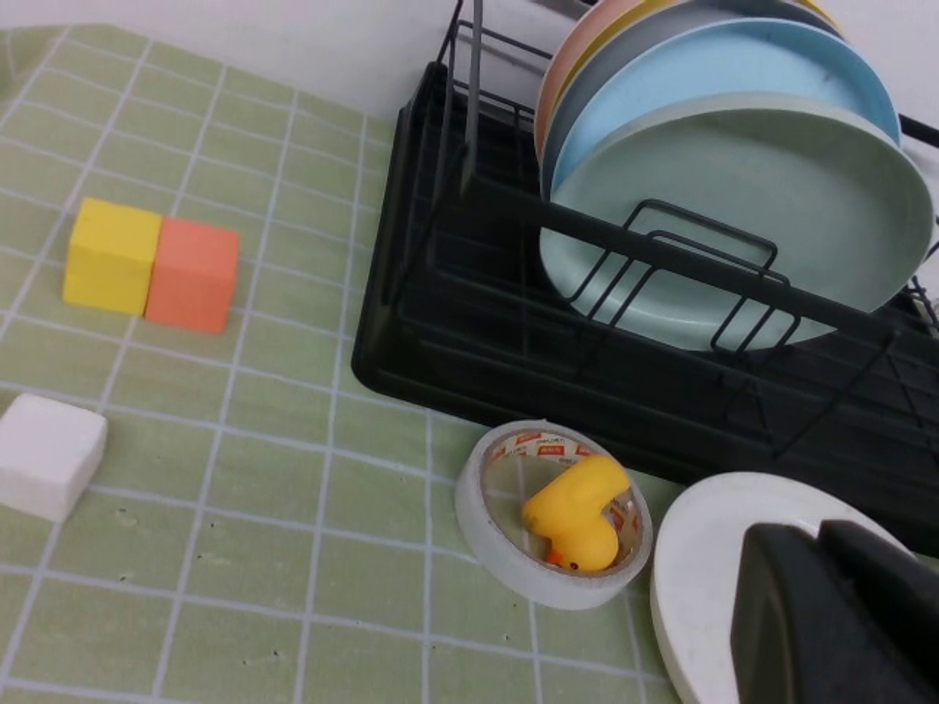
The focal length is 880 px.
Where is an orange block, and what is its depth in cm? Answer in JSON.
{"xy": [192, 273], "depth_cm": 42.5}
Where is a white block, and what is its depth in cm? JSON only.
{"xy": [47, 456], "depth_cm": 33.8}
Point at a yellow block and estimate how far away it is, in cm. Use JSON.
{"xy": [116, 257], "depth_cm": 41.3}
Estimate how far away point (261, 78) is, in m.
0.65
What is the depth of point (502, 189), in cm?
37.6
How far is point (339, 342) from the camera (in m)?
0.48
